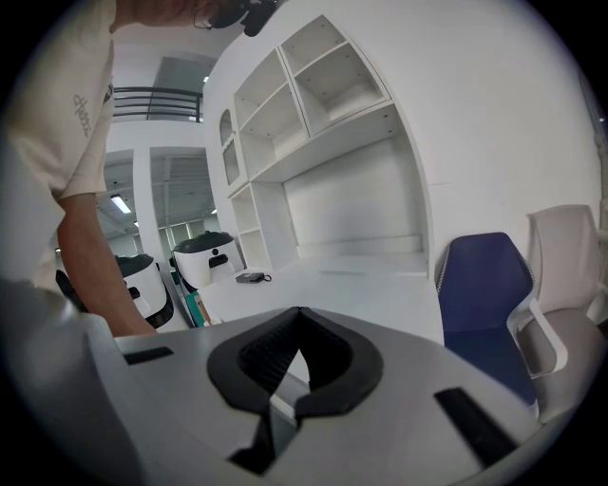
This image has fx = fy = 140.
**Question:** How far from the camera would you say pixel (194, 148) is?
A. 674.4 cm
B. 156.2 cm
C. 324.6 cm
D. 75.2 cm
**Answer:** B. 156.2 cm

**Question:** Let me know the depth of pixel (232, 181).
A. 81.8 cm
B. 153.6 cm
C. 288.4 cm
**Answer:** A. 81.8 cm

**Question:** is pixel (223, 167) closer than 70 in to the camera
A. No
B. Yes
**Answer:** B. Yes

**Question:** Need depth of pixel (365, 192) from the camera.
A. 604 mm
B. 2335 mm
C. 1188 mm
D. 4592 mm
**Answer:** A. 604 mm

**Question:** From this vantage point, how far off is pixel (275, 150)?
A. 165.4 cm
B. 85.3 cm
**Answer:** B. 85.3 cm

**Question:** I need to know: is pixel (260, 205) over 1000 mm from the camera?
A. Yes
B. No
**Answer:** B. No

